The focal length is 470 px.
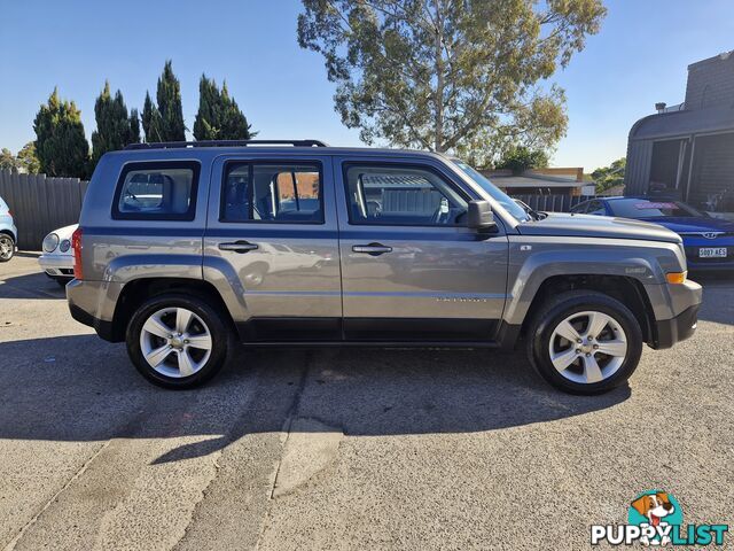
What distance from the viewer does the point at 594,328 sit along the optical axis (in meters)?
3.60

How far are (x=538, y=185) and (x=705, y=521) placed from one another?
29.9 metres

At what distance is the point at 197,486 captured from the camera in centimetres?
262

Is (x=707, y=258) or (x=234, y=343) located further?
(x=707, y=258)

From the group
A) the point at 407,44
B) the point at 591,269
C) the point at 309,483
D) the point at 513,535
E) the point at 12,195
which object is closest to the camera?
the point at 513,535

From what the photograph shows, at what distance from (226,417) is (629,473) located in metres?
2.59

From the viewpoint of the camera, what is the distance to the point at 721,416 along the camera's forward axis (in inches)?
131

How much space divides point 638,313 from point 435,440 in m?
2.00

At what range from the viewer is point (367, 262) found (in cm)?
357

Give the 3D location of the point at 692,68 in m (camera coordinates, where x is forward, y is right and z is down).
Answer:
(17.80, 12.20, -7.77)

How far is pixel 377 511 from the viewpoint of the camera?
7.89ft

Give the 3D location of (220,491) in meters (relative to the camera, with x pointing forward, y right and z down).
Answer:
(2.57, -0.79, 1.17)

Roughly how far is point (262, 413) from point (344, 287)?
1102 millimetres

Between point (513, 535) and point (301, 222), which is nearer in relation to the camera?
point (513, 535)

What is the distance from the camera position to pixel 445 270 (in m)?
3.57

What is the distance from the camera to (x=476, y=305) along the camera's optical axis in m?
3.63

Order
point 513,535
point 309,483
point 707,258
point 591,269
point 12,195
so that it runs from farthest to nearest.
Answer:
point 12,195 → point 707,258 → point 591,269 → point 309,483 → point 513,535

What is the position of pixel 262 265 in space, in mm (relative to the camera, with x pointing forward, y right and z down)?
(3607, -798, -74)

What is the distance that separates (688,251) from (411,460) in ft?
21.8

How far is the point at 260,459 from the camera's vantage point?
2.87 m

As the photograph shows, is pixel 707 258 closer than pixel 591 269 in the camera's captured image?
No

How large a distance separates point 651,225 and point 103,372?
505 cm

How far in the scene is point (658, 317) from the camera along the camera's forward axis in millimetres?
3600
